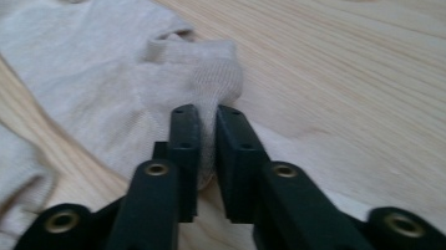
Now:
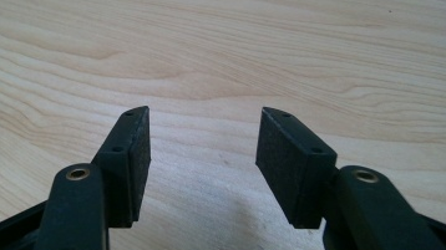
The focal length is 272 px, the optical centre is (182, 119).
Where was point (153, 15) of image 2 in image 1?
[367, 62]
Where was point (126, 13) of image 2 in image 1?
[319, 47]
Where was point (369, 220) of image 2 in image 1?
on the gripper
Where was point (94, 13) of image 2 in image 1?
[267, 36]
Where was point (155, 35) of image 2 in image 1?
[375, 107]
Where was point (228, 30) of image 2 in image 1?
out of view
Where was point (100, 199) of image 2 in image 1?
on the gripper
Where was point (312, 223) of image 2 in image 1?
on the gripper
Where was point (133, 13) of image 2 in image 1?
[332, 49]
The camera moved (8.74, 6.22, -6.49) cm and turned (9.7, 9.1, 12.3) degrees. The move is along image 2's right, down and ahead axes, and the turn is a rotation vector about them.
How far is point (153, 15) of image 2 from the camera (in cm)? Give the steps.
In image 1: (367, 62)
Lens distortion: small
Without the rotation = (367, 62) rotated by (-9.7, -9.1, -12.3) degrees = (296, 82)
Disparity in x = 296 − 153 = 143 px
Pixels from centre = 296 − 182 = 114 px
Depth = (focal length × move right − pixels from centre × move ahead) ÷ disparity = (272 × 8.74 − 114 × (-6.49)) ÷ 143 = (2377.28 − (-739.86)) ÷ 143 = 3117.14 ÷ 143 = 21.8 cm
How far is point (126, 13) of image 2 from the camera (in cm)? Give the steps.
In image 1: (319, 47)
Lens distortion: small
Without the rotation = (319, 47) rotated by (-9.7, -9.1, -12.3) degrees = (253, 77)
Disparity in x = 253 − 126 = 127 px
Pixels from centre = 253 − 182 = 71 px
Depth = (focal length × move right − pixels from centre × move ahead) ÷ disparity = (272 × 8.74 − 71 × (-6.49)) ÷ 127 = (2377.28 − (-460.79)) ÷ 127 = 2838.07 ÷ 127 = 22.3 cm
